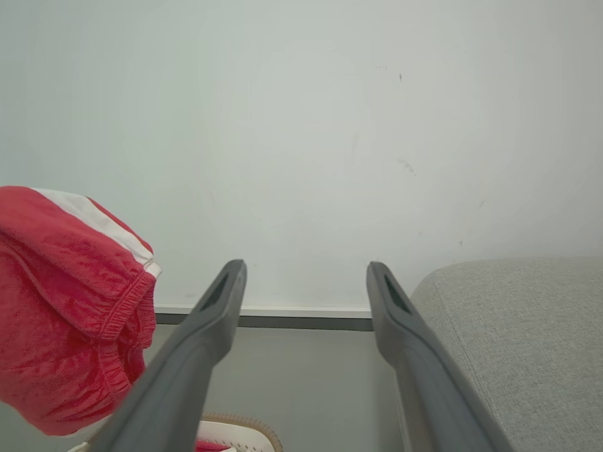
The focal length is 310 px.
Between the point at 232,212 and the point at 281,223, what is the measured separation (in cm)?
11.8

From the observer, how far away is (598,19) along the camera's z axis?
48.7 centimetres

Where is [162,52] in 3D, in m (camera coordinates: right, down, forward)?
(-0.267, -0.334, 0.616)

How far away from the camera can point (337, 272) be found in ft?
2.441

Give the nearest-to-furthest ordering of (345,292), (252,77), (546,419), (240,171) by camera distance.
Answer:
(546,419) → (252,77) → (240,171) → (345,292)

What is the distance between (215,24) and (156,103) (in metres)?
0.194

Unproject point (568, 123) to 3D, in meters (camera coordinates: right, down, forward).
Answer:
(0.496, -0.192, 0.553)

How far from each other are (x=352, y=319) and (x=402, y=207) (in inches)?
12.53

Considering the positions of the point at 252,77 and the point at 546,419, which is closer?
the point at 546,419

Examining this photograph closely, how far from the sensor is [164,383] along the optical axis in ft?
0.206

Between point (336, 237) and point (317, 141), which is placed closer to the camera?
point (317, 141)

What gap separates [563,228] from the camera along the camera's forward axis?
24.66 inches

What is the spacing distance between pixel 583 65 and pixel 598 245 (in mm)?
374

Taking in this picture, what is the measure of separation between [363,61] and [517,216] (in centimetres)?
44.6

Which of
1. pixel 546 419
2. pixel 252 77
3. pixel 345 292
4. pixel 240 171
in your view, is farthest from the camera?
pixel 345 292

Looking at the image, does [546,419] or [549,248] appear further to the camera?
[549,248]

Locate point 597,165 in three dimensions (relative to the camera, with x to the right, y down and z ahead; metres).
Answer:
(0.577, -0.120, 0.569)

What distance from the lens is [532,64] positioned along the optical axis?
0.530 metres

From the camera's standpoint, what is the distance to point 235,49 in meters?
0.596

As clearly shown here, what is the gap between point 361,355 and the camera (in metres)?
0.722

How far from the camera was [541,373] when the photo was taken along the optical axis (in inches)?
9.62

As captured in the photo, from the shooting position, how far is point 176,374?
6.6 centimetres

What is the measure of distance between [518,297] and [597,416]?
5.85 inches
